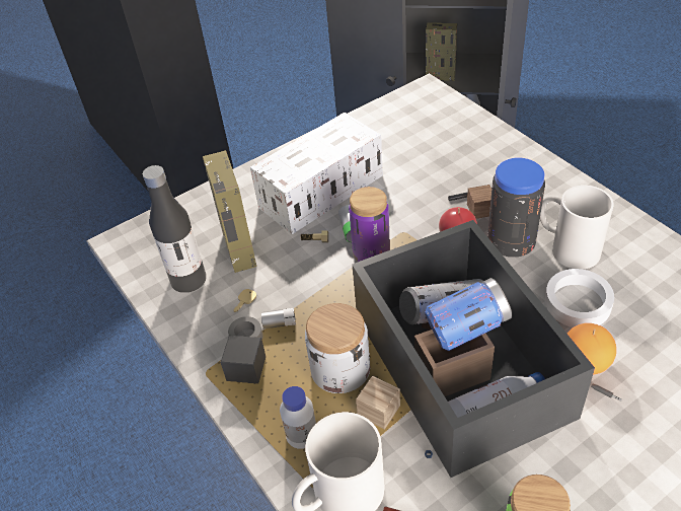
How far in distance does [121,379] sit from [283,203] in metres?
0.983

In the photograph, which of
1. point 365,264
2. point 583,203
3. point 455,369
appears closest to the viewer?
point 455,369

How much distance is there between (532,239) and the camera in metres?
1.214

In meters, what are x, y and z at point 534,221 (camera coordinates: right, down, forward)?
(0.305, -0.053, 1.183)

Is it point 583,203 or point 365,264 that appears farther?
point 583,203

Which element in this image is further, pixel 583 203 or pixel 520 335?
pixel 583 203

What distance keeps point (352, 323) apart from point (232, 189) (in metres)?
0.285

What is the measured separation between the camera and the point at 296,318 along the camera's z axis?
1181 millimetres

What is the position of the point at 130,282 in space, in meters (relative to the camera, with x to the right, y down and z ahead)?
(-0.350, 0.045, 1.264)

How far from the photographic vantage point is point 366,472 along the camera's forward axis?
0.874 metres

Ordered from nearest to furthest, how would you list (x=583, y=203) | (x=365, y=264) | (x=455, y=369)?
(x=455, y=369) → (x=365, y=264) → (x=583, y=203)

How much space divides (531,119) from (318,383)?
6.082 ft

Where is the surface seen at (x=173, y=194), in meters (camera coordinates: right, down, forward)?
(-0.490, -0.180, 2.231)

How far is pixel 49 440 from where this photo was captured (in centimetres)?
190.4

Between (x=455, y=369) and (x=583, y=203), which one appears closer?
(x=455, y=369)

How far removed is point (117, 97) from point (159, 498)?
3.810ft

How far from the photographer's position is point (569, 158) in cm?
249.6

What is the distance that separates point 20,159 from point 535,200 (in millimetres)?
2140

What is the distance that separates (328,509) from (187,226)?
475mm

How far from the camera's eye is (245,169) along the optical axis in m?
1.444

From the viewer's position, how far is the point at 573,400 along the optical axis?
97.5cm

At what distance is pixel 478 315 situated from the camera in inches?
38.51

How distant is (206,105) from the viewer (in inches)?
80.66
